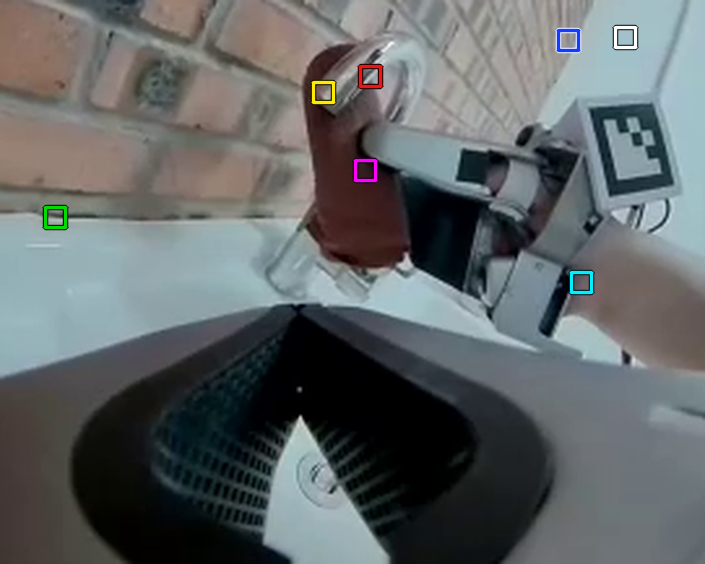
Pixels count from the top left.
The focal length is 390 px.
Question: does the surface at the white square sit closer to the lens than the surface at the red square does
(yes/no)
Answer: No.

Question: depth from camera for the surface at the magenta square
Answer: 9.4 inches.

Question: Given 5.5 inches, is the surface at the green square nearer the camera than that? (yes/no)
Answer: No.

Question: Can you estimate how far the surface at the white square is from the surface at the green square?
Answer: 72.1 inches.

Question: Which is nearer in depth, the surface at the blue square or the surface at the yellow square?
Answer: The surface at the yellow square.

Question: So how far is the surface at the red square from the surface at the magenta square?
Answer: 2.4 inches.

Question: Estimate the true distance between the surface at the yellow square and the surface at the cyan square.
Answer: 7.7 inches.

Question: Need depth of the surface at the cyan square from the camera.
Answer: 9.4 inches.

